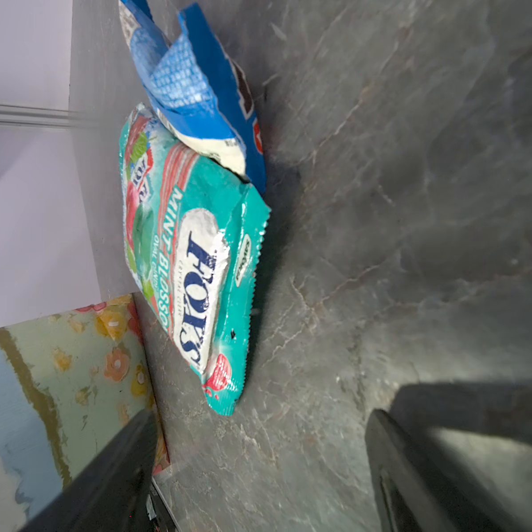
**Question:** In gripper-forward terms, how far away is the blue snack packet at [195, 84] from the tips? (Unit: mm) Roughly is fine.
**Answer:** The approach depth from the fingertips to the blue snack packet at [195, 84] is about 52 millimetres.

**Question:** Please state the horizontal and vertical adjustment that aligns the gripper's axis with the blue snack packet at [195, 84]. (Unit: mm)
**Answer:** The sideways and vertical offset from the gripper's axis to the blue snack packet at [195, 84] is 22 millimetres left and 92 millimetres up.

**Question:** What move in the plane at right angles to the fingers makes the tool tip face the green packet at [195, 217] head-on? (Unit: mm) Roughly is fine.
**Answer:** In the plane at right angles to the fingers, the tool must move to align with the green packet at [195, 217] by 31 millimetres left and 41 millimetres up.

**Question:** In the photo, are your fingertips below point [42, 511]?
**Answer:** No.

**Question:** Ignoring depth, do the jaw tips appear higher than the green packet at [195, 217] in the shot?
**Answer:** No.

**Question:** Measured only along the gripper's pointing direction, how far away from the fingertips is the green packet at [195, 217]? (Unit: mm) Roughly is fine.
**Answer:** In the pointing direction, the distance still to close between the jaws and the green packet at [195, 217] is 72 millimetres.

